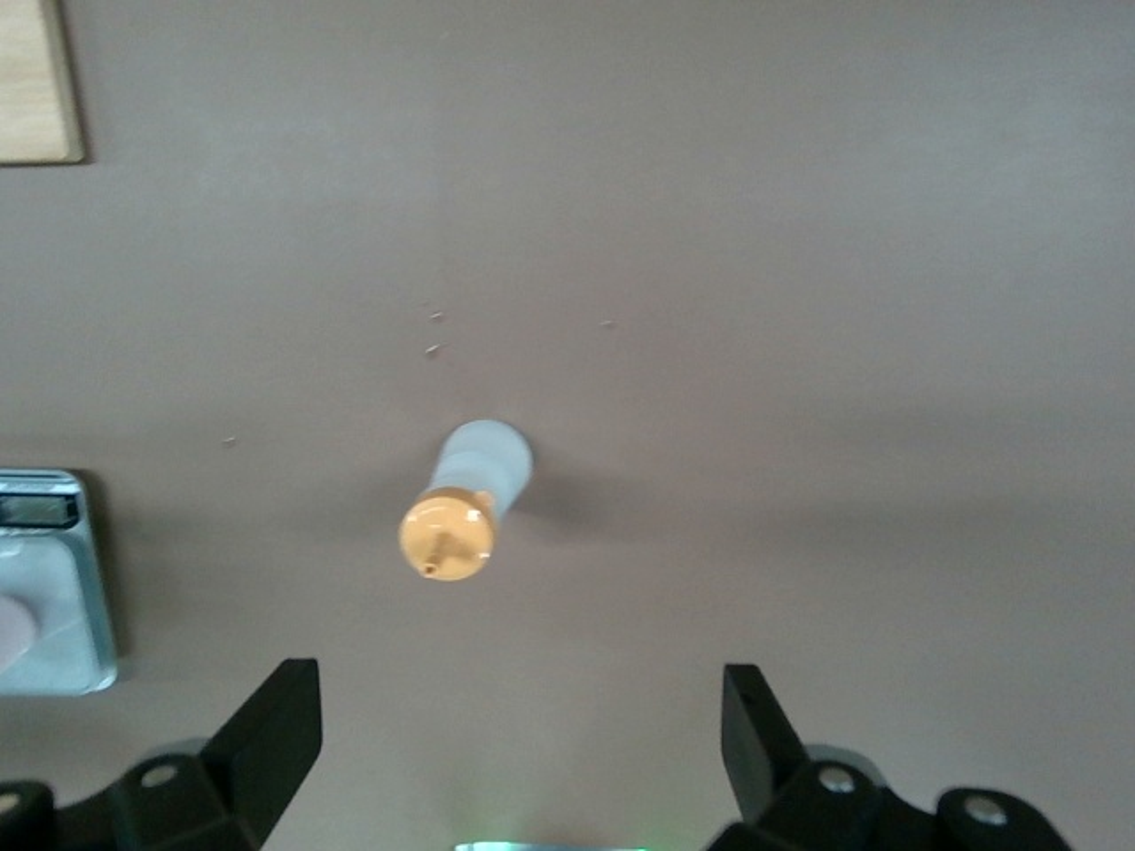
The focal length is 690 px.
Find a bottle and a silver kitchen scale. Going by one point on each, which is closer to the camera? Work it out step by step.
Bottle: pixel (447, 536), depth ≈ 39.7 cm
Silver kitchen scale: pixel (57, 639), depth ≈ 57.7 cm
Depths: 39.7 < 57.7
Closer to the camera: bottle
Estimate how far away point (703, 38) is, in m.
0.470
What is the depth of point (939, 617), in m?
0.563
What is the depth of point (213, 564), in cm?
59.3
